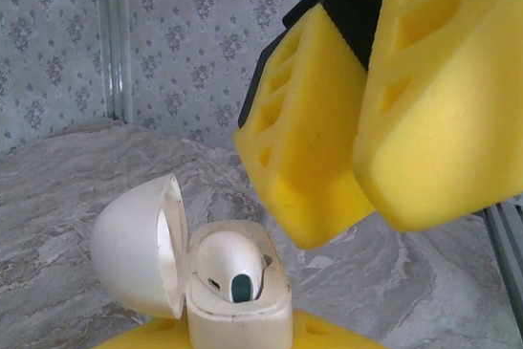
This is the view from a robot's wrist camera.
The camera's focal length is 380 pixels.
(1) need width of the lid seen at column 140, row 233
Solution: 1.8 centimeters
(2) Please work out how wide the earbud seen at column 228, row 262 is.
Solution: 1.4 centimeters
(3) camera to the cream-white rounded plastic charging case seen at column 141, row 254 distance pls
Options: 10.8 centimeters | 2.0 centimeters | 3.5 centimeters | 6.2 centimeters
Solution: 6.2 centimeters
